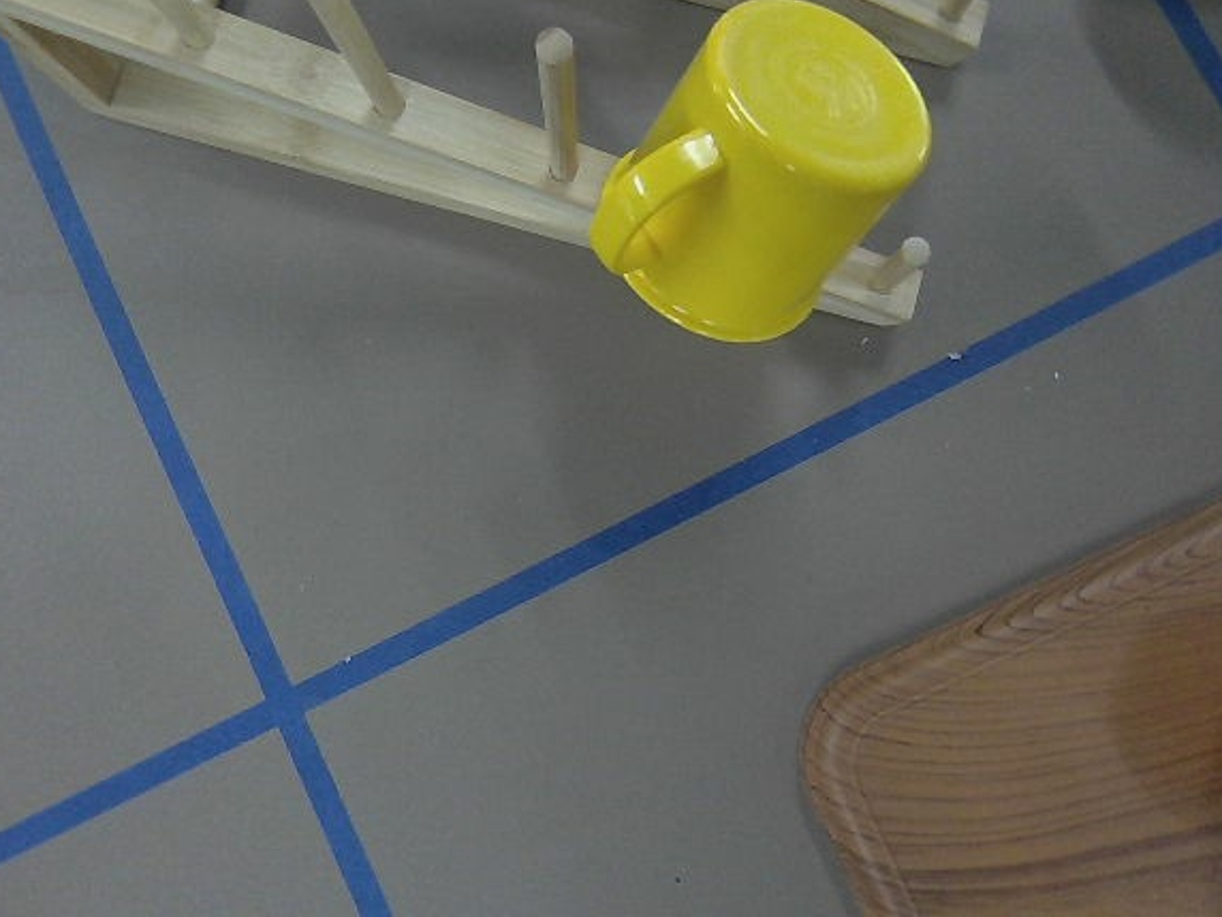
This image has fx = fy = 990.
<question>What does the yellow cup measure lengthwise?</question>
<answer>3.7 inches</answer>
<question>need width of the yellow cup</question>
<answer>2.5 inches</answer>
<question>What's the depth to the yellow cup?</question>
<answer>9.6 inches</answer>
